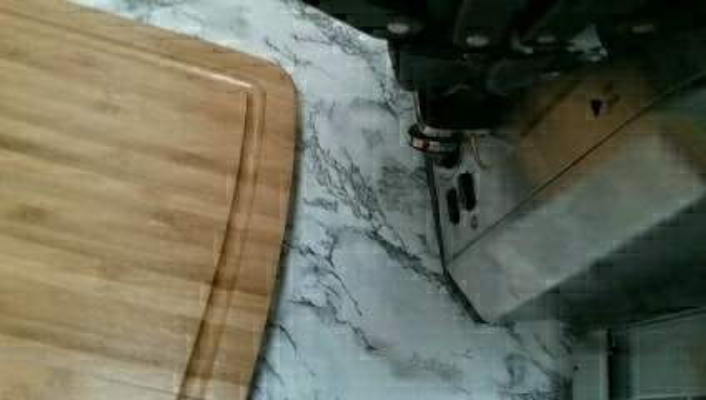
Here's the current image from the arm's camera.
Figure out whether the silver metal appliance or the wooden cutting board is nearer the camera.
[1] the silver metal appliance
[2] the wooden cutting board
1

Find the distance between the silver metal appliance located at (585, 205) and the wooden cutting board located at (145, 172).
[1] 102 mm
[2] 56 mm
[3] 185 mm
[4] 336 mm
3

